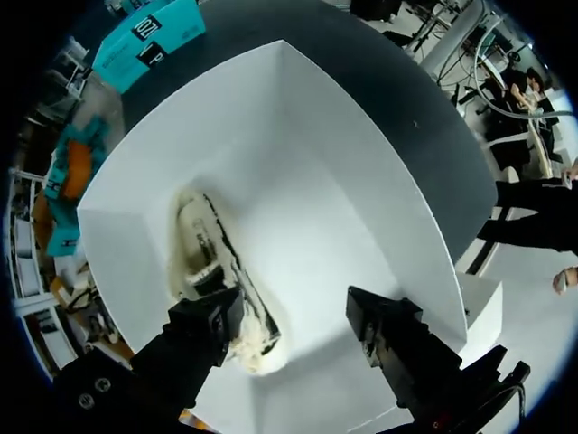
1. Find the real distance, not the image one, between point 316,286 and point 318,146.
7.4 inches
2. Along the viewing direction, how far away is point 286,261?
9.7 inches
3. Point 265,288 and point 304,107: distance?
9.2 inches
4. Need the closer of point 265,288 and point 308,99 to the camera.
point 308,99
